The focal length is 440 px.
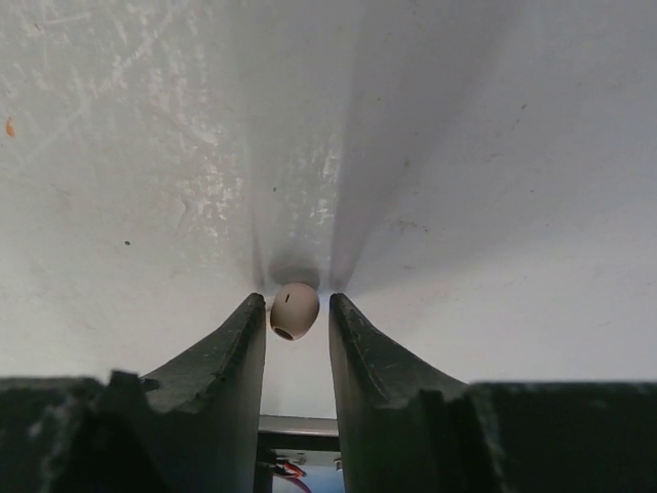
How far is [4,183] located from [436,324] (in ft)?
0.48

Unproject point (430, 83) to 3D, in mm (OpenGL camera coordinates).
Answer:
(19, 31, -85)

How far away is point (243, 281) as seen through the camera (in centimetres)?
14.6

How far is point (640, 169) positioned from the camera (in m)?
0.10

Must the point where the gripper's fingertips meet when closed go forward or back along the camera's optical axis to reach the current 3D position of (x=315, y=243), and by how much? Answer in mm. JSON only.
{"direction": "back", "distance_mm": 20}

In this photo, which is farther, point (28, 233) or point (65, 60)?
point (28, 233)

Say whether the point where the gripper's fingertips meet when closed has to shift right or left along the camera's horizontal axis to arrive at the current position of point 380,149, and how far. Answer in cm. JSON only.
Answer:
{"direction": "right", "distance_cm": 2.3}

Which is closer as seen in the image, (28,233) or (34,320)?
(28,233)

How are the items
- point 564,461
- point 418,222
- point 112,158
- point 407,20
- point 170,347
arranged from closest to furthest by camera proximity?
1. point 564,461
2. point 407,20
3. point 112,158
4. point 418,222
5. point 170,347

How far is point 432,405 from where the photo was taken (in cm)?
4.2

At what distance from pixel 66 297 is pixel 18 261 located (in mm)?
24

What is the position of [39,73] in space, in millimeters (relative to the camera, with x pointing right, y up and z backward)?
(-55, 33, -80)

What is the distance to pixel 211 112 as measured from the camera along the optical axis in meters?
0.09

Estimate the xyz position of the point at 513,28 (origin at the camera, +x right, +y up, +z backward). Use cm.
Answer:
(3.1, 3.7, -7.6)

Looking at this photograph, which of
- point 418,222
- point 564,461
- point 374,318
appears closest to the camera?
point 564,461

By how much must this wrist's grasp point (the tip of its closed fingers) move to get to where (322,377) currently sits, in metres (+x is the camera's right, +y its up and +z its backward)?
(0.008, -0.050, -0.080)

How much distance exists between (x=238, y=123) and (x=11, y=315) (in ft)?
0.47

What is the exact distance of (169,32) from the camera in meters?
0.07

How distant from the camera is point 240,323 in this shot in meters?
0.11

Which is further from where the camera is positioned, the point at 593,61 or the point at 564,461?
the point at 593,61

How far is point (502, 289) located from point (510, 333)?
3.9 centimetres

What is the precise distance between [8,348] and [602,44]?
0.25m

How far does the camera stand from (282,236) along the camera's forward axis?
0.12m

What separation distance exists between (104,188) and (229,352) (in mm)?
54

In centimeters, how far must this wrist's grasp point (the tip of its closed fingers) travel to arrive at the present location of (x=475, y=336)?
8.1

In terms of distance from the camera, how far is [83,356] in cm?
20.6

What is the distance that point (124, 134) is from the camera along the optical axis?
9.3 cm
